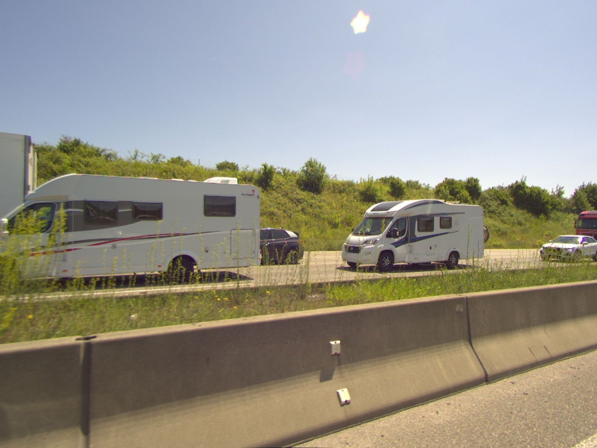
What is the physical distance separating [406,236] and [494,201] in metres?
45.4

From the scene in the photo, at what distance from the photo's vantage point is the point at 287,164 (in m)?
40.5

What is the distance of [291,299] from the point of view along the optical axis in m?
3.63

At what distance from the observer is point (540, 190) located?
6060 cm

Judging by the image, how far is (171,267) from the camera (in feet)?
10.7

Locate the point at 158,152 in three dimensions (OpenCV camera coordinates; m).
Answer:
(-14.30, -7.02, 37.09)

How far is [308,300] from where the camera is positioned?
4.02 m

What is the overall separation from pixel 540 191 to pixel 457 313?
6734 centimetres

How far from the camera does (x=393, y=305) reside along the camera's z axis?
3364 millimetres

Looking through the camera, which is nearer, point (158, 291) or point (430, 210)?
point (158, 291)

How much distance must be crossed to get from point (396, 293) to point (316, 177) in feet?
116

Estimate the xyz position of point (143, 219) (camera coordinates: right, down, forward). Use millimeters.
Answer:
(-4037, -115, 9443)

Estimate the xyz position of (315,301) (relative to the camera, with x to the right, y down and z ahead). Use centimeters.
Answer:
(19, 82, 407)

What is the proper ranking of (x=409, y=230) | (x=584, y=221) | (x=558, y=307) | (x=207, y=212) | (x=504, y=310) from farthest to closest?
(x=584, y=221) → (x=409, y=230) → (x=207, y=212) → (x=558, y=307) → (x=504, y=310)

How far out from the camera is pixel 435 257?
15.5 m

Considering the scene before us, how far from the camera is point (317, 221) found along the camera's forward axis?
3292 cm

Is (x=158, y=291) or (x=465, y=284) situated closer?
(x=158, y=291)

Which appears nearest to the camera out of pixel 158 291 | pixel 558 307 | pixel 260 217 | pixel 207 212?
pixel 158 291

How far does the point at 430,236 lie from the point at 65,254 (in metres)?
12.8

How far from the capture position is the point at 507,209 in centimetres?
5257

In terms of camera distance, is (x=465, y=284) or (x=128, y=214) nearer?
(x=465, y=284)

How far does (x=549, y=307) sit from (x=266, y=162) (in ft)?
106

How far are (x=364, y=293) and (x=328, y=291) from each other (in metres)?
0.44
